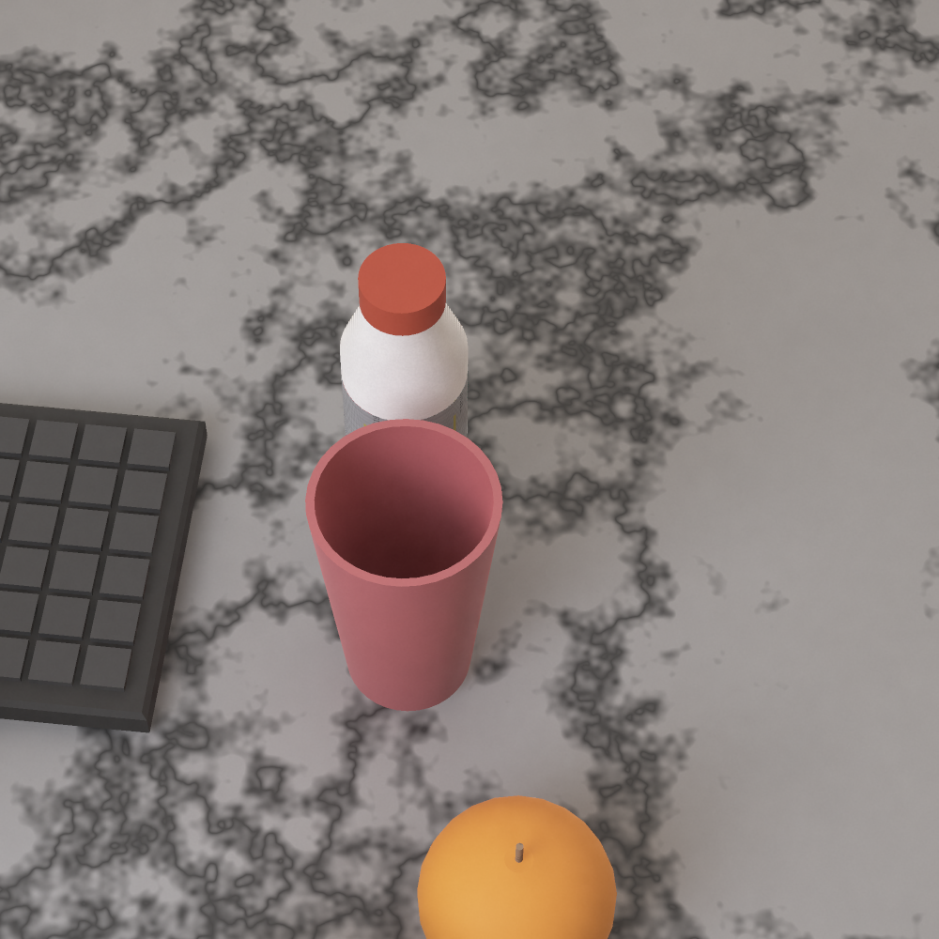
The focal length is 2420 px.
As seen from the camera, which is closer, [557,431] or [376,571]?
[376,571]

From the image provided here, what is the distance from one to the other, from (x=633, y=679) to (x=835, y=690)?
0.244 feet

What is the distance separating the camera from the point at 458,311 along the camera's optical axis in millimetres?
983

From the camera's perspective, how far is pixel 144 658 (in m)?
0.880

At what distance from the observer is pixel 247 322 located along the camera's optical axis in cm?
97.9

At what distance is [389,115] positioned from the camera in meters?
1.039

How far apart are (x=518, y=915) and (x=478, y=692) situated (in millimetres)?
125

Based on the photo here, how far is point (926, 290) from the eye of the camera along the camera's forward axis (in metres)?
0.990

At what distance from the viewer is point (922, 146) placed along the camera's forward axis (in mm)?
1031

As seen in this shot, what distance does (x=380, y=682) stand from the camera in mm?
865

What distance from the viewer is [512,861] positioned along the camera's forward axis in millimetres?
787

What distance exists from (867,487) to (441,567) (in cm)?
17.7

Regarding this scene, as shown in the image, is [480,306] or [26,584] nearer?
[26,584]

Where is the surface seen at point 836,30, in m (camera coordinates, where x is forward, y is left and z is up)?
(1.067, -0.162, 0.194)

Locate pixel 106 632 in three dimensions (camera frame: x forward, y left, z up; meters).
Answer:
(0.882, 0.132, -0.059)

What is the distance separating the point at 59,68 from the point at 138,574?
0.270 m

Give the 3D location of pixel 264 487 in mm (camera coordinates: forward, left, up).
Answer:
(936, 79, -7)

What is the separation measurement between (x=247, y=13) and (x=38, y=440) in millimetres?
247

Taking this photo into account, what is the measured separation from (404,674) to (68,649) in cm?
12.5

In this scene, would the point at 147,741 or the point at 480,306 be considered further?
the point at 480,306

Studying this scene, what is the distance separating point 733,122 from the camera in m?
1.038
